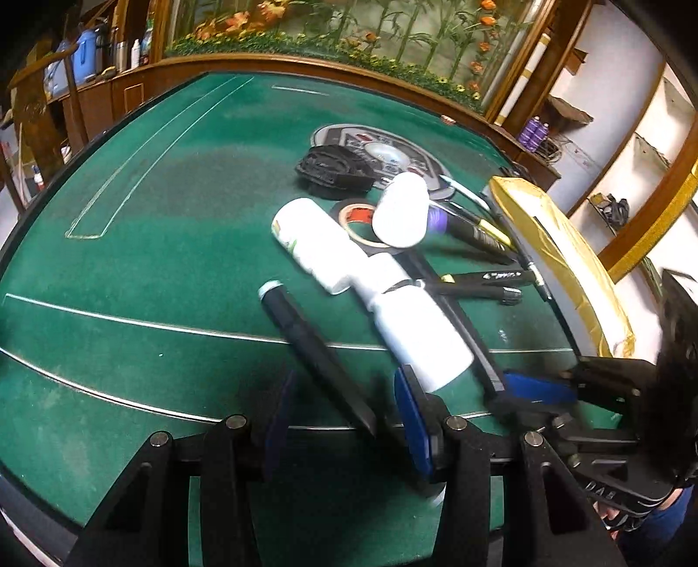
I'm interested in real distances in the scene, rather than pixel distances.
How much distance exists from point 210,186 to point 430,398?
0.215 metres

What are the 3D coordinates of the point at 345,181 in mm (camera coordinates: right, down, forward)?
(1, -94, 196)

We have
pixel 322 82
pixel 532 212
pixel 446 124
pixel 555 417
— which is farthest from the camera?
pixel 446 124

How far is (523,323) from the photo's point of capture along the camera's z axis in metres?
0.200

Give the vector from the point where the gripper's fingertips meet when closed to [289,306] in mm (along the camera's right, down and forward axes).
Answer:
(-28, -32, 7)

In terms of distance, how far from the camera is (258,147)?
236 mm

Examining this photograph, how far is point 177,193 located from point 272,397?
182mm

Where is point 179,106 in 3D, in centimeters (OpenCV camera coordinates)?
(-25.7, -30.2, 27.3)

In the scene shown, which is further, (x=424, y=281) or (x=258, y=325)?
(x=424, y=281)

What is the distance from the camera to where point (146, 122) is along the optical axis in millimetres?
231

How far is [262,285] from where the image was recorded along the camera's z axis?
15.1 cm

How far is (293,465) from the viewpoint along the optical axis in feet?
0.341

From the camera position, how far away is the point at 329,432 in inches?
4.61

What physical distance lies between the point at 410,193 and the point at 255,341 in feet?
0.435

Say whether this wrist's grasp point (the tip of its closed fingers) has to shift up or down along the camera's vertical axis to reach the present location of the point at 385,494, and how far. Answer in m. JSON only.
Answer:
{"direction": "down", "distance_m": 0.059}

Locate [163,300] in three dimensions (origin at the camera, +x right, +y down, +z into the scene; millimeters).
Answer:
(-102, 0, 127)

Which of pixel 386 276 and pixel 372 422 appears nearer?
pixel 372 422

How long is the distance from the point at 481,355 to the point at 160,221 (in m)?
0.237

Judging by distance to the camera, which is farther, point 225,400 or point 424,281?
point 424,281

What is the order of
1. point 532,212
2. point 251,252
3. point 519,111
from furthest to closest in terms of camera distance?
point 519,111 > point 532,212 > point 251,252

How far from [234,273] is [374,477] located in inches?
5.35

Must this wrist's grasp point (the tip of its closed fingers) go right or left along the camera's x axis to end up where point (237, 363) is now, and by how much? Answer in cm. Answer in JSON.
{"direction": "left", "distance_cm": 5.2}

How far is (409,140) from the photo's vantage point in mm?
361

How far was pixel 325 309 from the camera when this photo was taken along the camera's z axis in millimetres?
154

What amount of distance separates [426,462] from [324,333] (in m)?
0.091

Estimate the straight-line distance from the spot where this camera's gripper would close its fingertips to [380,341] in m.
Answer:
0.032

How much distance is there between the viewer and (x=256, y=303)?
0.143 meters
